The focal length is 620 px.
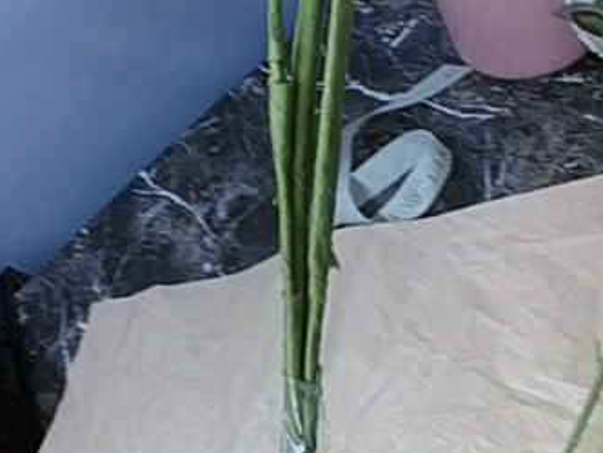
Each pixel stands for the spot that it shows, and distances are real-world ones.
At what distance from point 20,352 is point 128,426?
0.189 m

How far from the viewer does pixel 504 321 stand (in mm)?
325

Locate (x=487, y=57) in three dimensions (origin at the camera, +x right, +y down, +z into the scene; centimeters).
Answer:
(13.1, -11.7, 41.2)

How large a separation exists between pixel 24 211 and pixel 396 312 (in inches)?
17.53

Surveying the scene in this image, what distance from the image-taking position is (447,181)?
0.408m

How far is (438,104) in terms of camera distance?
454mm

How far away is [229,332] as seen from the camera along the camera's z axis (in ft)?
1.392

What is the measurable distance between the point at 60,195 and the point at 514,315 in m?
0.495

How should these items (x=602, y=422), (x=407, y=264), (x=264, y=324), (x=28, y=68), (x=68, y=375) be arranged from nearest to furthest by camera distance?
1. (x=602, y=422)
2. (x=407, y=264)
3. (x=264, y=324)
4. (x=68, y=375)
5. (x=28, y=68)

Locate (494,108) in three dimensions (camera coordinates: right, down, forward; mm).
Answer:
(138, -83, 422)

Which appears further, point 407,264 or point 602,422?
point 407,264

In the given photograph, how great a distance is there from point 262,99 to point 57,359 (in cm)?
30.4

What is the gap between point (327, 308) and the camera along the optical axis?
15.63 inches

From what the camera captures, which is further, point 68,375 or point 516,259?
point 68,375

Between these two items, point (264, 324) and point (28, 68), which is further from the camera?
point (28, 68)

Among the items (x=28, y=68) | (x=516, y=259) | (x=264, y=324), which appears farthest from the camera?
(x=28, y=68)

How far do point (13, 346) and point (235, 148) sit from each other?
0.284 m

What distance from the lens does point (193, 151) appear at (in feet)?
1.926

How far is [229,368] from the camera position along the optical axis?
1.321 ft

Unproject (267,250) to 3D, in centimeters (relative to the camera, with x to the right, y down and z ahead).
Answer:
(-2.5, 1.7, 45.6)

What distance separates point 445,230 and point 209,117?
0.315 m

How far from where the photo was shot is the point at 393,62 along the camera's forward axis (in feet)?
1.682

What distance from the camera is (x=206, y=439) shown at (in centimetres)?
37.8
